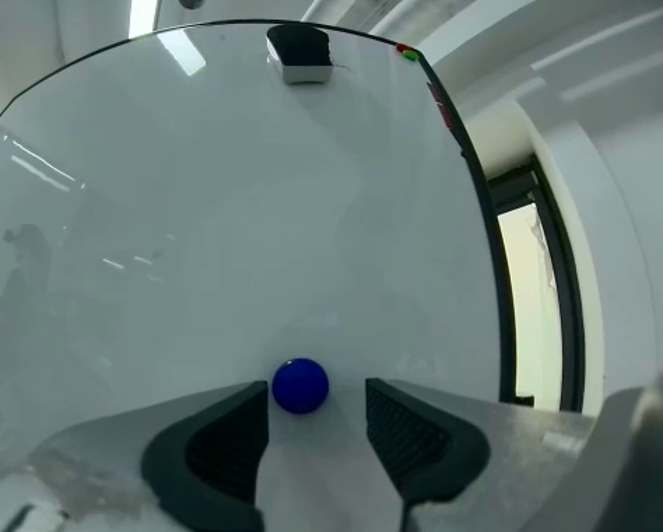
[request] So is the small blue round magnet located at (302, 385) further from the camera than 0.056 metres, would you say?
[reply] Yes
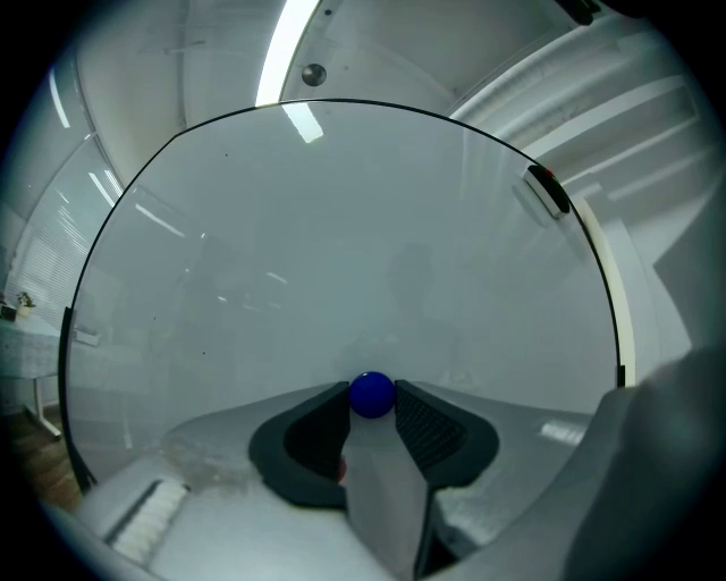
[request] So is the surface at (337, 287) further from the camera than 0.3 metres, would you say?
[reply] No
